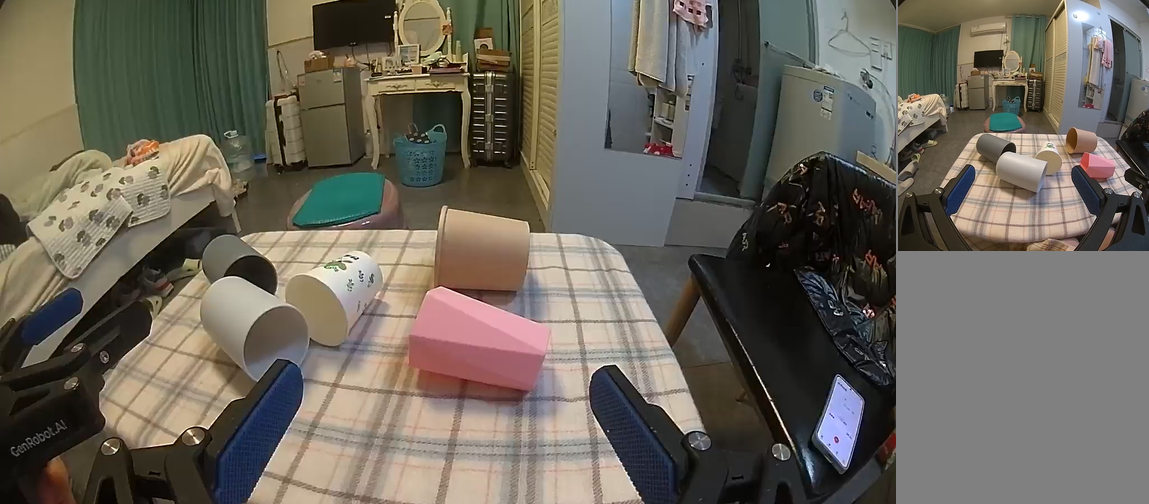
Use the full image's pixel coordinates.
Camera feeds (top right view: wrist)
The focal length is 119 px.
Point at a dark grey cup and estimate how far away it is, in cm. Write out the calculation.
Pixel: (994, 147)
Edges: (991, 161), (999, 137)
Size in pixels = sqrt((999 - 991)^2 + (161 - 137)^2) = 25 px
Physical size ≈ 6.7 cm
Distance = focal length * physical size / size in pixels = 119 * 6.7 / 25 = 31.9 cm
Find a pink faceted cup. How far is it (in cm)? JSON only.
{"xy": [1097, 167], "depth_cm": 24.3}
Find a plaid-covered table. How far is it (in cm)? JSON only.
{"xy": [1008, 208], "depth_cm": 20.2}
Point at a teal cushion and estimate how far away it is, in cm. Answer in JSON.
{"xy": [1005, 121], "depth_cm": 72.7}
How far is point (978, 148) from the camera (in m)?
0.324
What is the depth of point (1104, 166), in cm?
24.2
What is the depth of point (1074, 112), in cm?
140.6
